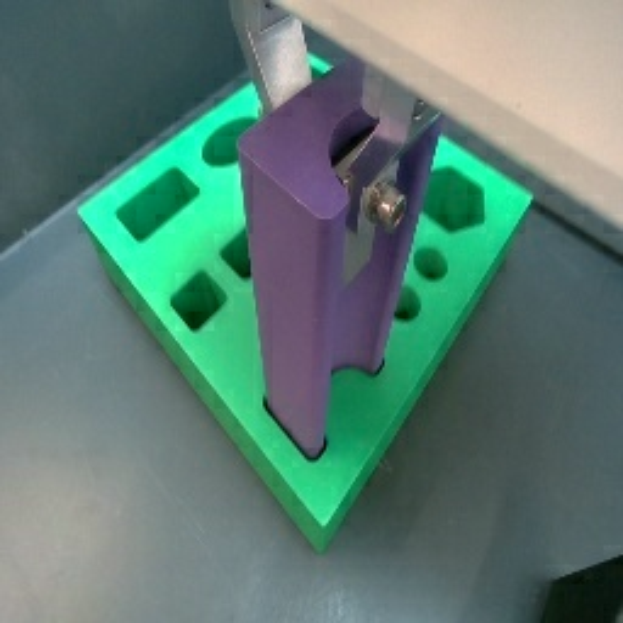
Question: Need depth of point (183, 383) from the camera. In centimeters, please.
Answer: 25.7 centimeters

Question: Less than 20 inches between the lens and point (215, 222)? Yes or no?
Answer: Yes

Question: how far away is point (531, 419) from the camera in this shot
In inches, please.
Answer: 9.8 inches

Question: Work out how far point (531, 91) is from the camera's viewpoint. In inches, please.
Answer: 2.4 inches

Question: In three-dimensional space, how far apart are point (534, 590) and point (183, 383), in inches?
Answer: 9.0 inches

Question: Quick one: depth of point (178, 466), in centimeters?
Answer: 23.3 centimeters

